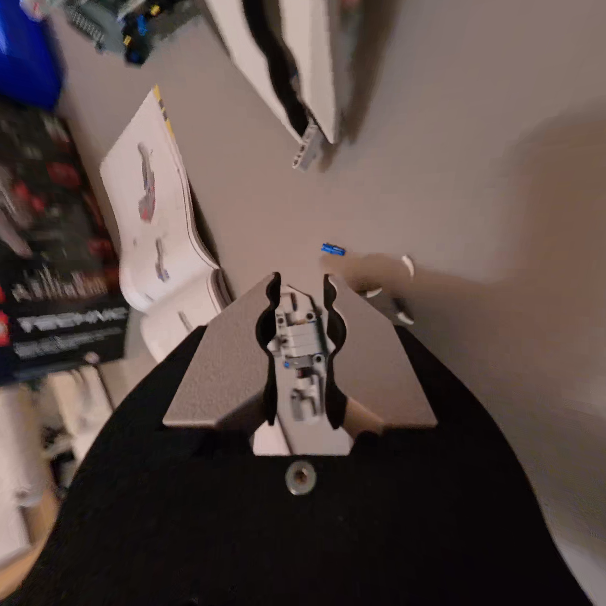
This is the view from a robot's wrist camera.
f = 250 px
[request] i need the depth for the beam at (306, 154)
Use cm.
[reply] Around 15.4 centimetres
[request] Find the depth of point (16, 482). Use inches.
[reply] Around 9.8 inches
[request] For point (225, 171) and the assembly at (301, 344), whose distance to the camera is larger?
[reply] Point (225, 171)
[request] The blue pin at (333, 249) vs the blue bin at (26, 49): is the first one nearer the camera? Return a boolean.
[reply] True
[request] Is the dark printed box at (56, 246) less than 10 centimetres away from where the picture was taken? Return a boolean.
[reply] False
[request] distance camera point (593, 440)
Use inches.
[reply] Around 5.0 inches
